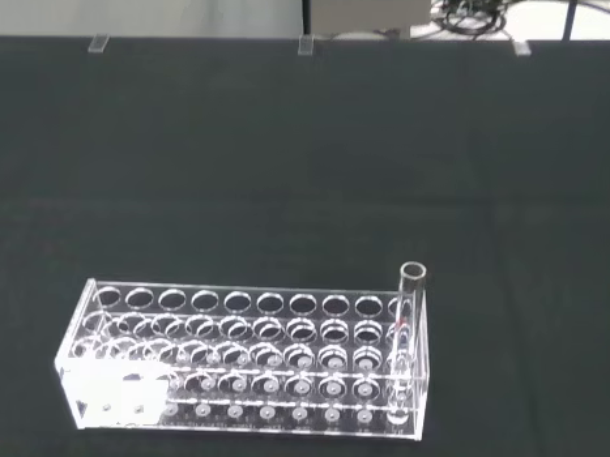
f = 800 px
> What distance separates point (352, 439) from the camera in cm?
56.8 cm
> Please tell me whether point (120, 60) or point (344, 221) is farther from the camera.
point (120, 60)
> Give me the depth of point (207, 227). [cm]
74.9 cm
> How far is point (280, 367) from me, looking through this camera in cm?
55.8 cm
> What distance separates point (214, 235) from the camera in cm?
73.9 cm
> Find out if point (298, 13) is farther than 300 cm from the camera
no
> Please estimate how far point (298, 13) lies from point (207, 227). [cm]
120.3 cm
